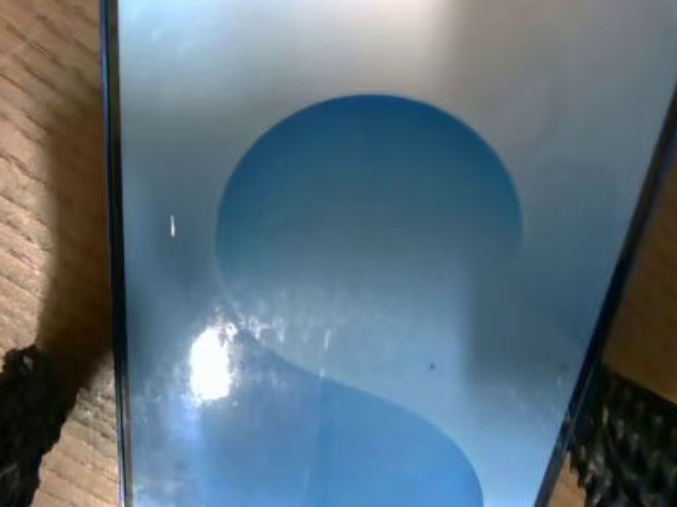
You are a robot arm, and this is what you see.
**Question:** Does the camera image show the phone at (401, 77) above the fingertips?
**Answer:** Yes.

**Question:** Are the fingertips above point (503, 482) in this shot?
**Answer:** Yes.

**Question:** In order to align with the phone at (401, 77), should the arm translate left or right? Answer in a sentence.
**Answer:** Compared with the jaws, the phone at (401, 77) is off to the right.

